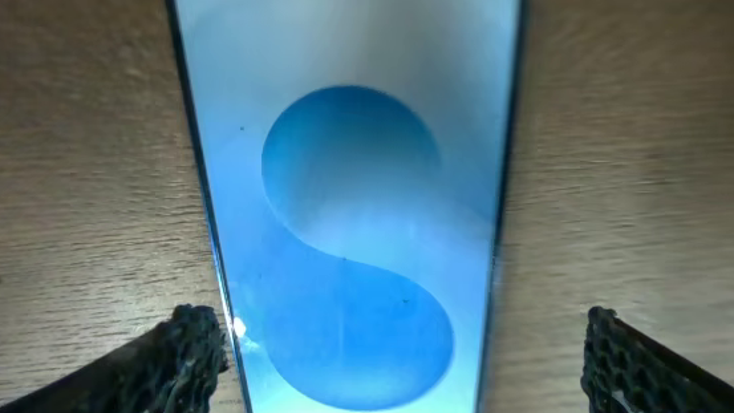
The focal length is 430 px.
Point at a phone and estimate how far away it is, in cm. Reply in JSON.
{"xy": [347, 49], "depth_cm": 10.2}
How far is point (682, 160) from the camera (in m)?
0.115
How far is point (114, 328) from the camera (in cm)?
13.6
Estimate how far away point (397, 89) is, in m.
0.106
